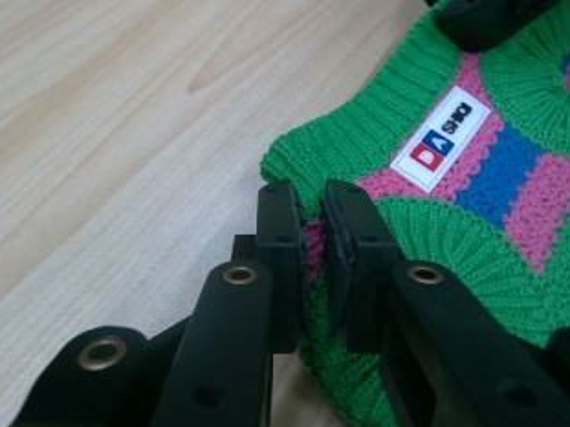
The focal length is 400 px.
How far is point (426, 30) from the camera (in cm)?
12.6
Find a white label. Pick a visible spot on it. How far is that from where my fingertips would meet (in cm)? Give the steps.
Where the fingertips would meet: at (316, 227), depth: about 11.2 cm
White label: at (429, 151), depth: about 11.2 cm
Ahead = object depth - fingertip depth = 11.2 - 11.2 = 0.0 cm
Right of the fingertips: about 3.2 cm
Down from the fingertips: about -2.2 cm
Straight-line distance = sqrt(ahead^2 + right^2 + down^2) = sqrt(0.0^2 + 3.2^2 + (-2.2)^2) = 3.9 cm
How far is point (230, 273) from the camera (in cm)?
7.3
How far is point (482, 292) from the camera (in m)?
0.095
